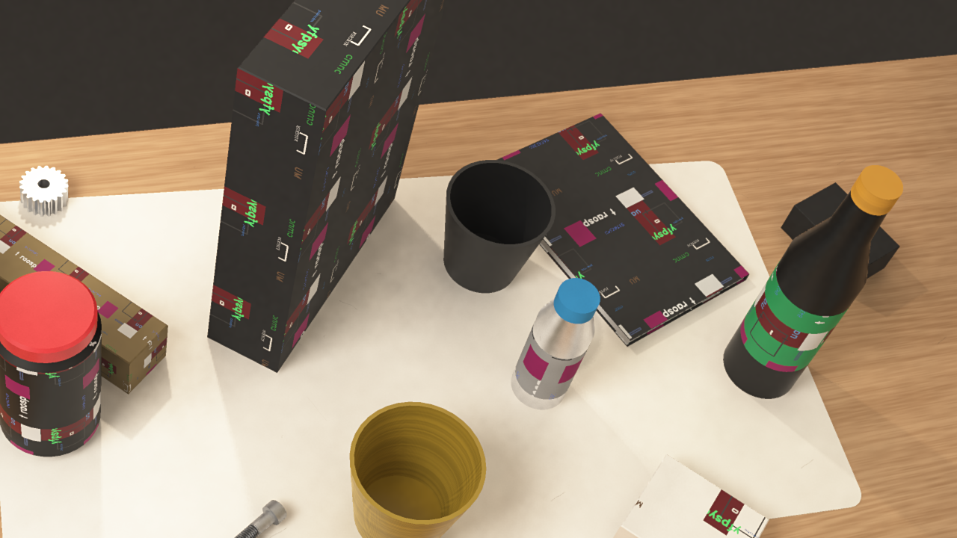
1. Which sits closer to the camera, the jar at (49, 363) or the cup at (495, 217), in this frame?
the jar
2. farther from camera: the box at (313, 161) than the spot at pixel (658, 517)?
no
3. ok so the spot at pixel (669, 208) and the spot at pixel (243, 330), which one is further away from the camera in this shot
the spot at pixel (669, 208)
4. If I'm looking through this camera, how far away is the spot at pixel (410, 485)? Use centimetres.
103.5 centimetres
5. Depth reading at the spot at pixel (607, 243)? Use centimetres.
119.7 centimetres
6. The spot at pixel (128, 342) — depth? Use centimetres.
101.3 centimetres
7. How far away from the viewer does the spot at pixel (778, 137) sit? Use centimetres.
132.8 centimetres
